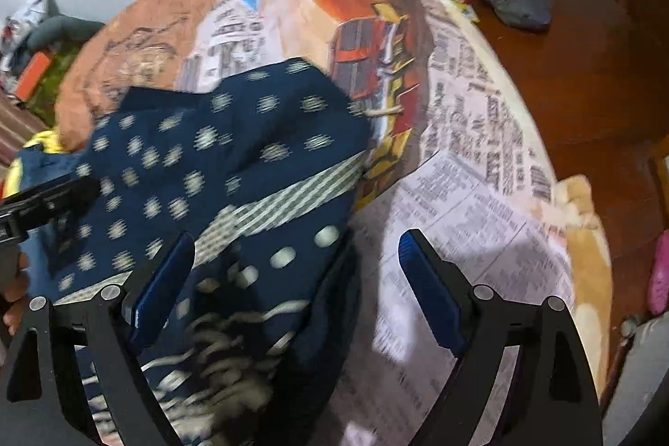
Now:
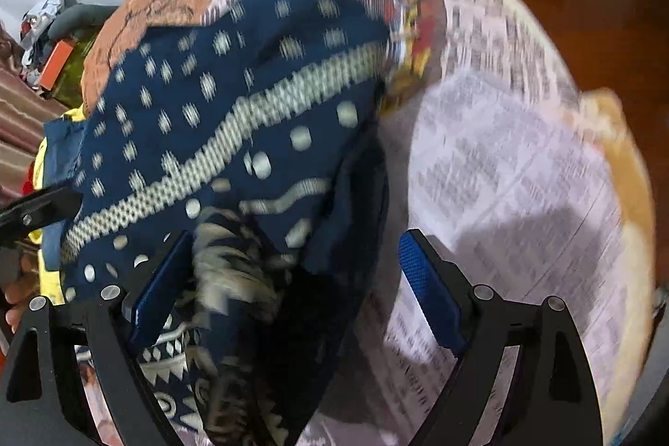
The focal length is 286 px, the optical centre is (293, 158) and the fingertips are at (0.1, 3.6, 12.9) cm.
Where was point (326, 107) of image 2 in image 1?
[306, 223]
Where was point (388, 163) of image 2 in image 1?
[363, 262]
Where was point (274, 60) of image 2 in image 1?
[257, 164]
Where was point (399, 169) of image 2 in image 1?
[373, 265]
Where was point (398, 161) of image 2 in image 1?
[373, 257]
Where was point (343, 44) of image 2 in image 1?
[326, 147]
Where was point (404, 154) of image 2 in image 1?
[378, 249]
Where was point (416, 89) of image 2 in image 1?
[394, 174]
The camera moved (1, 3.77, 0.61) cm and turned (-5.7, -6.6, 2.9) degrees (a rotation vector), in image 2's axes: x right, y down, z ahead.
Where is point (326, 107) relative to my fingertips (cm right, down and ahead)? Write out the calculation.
Match in image 1: (306, 223)
Lens distortion: small
Corrected for the turn = (306, 223) rotated by (5.7, 6.6, -2.9) degrees = (341, 193)
Disparity in y = 193 − 107 = 86 px
Pixels from centre = 193 − 158 = 35 px
Depth = (focal length × move down − pixels from centre × move ahead) ÷ disparity = (286 × 3.77 − 35 × 0.61) ÷ 86 = (1078.22 − 21.35) ÷ 86 = 1056.87 ÷ 86 = 12.3 cm
Right of the camera = (x − centre x) × depth ÷ focal length = (326 − 293) × 12.3 ÷ 286 = 1.4 cm
Down from the camera = (y − centre y) × depth ÷ focal length = (107 − 158) × 12.3 ÷ 286 = -2.2 cm
From the fingertips = (right, down, depth) − fingertips = (1.4, -2.2, 12.3) − (0.1, 3.6, 12.9) = (1.3, -5.8, -0.6) cm
Is that point where the fingertips would close? no
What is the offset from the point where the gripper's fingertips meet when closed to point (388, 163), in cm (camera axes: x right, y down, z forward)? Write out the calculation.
Match in image 1: (363, 262)
Lens distortion: too large to triangulate
Depth ≈ 15.6 cm
Right of the camera ≈ 5.4 cm
Down from the camera ≈ 0.3 cm
From the fingertips = (right, down, depth) − fingertips = (5.4, 0.3, 15.6) − (0.1, 3.6, 12.9) = (5.3, -3.3, 2.7) cm
Is that point where the fingertips would close? no
